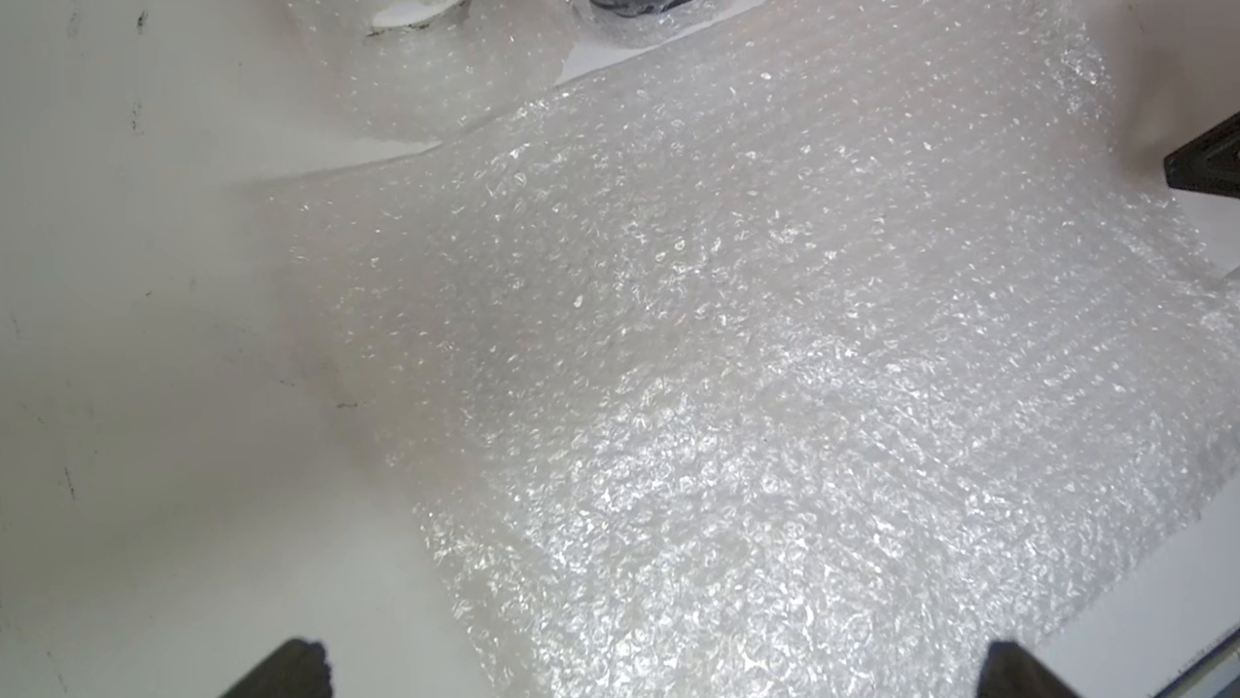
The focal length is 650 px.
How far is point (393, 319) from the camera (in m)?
0.262
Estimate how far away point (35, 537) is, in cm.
22.7
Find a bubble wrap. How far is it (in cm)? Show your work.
Position in the image: (801, 374)
Edge pixels: (444, 576), (1174, 204)
Size in the image = √((1174 - 444)² + (576 - 204)²) = 819 px
Actual size ≈ 39.1 cm
Distance = focal length × actual size / size in the image = 650 × 39.1 / 819 = 31.0 cm
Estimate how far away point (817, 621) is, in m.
0.268
